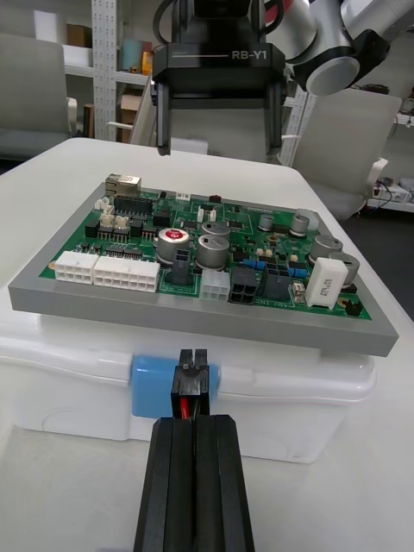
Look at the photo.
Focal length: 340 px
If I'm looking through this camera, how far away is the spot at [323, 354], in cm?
Its depth is about 19.9 cm.
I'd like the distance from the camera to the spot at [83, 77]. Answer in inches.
About 103.3 in from the camera.
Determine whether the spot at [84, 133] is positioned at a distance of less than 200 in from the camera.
Yes.
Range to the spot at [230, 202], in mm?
It's about 294 mm away.
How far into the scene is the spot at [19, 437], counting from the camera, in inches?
Around 10.1 in.
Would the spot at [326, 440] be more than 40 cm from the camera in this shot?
No.
